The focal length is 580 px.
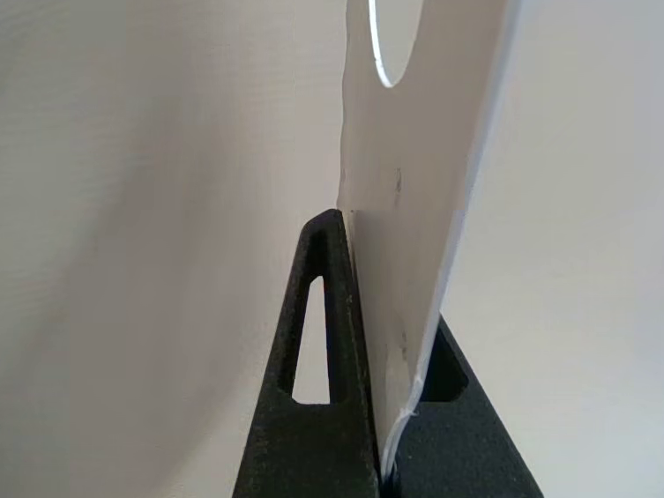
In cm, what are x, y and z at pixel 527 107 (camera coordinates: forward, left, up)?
(23.6, -7.8, 5.7)

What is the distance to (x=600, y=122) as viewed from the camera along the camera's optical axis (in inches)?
10.44

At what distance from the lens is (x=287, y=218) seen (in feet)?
0.680

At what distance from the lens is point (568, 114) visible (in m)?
0.251

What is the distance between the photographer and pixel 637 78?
0.263m

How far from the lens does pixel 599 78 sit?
0.250m

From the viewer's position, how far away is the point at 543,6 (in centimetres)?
21.4

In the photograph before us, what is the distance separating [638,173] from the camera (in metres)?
0.304

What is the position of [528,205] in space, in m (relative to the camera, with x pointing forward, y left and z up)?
(0.269, -0.089, 0.020)

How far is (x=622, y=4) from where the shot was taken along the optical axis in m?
0.234
